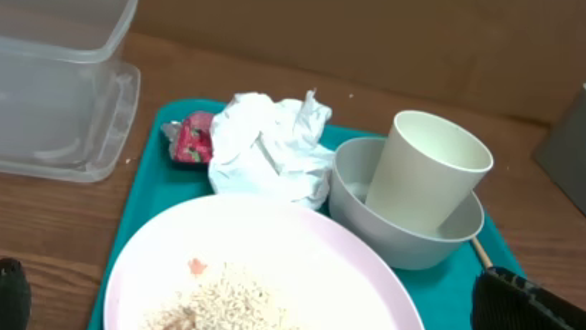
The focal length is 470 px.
- How much do the fingers need to go left or right to get in line with the grey bowl at [413, 250]? Use centimeters. Positive means right.
= 11
- How much space is there between your fingertips and the white cup at [410, 171]? Use centimeters.
= 26
- whats the distance gripper tips -> the teal tray at [168, 184]
Use centimeters.
= 28
- How far is the smeared plate at [267, 234] displaced sideways from the gripper fingers? Use centimeters. Use signs: + is right.
= 1
